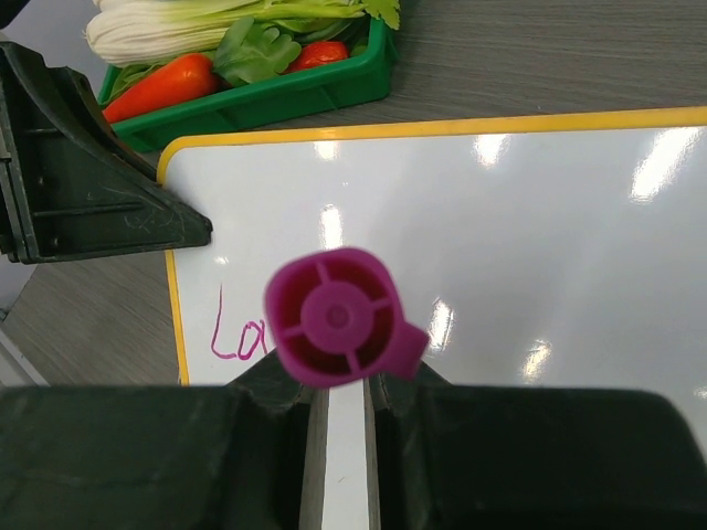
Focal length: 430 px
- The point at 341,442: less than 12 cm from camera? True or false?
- false
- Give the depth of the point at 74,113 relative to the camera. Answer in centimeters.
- 22.4 cm
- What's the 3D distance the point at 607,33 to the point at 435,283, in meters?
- 0.291 m
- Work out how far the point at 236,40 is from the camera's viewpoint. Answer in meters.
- 0.403 m
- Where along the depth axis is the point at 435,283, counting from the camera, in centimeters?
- 18.5 cm
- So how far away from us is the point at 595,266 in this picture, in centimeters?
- 15.8 cm
